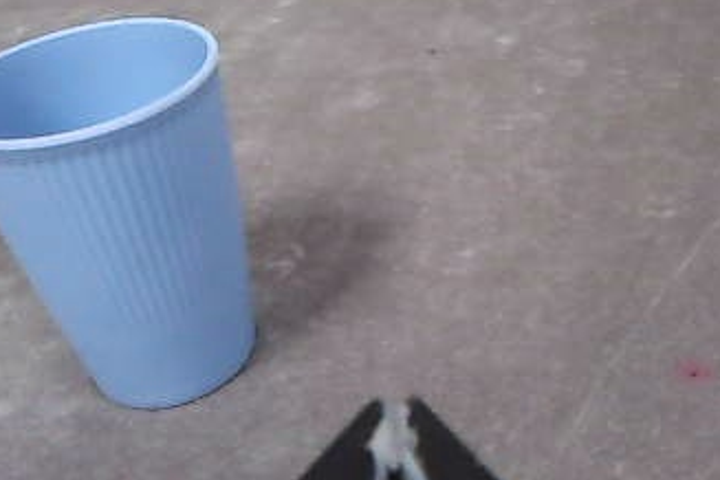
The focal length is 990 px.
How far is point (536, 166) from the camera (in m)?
0.41
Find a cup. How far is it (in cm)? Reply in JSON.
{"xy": [86, 135], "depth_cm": 24.0}
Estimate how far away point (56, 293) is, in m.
0.27
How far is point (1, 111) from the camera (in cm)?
29.8
